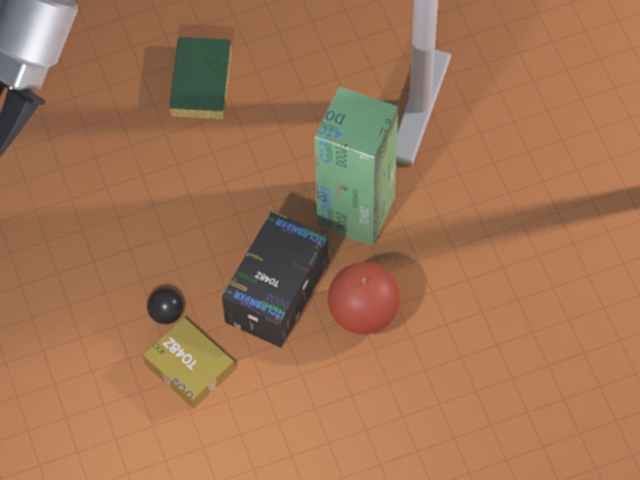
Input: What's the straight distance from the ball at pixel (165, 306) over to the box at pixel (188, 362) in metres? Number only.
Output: 0.07
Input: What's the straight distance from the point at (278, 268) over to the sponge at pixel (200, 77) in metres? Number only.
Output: 0.30
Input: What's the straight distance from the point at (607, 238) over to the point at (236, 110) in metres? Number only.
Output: 0.47
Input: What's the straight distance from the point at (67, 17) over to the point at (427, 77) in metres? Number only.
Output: 0.53
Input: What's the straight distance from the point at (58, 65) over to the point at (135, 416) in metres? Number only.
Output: 0.48
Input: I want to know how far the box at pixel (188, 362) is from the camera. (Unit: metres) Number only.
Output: 2.32
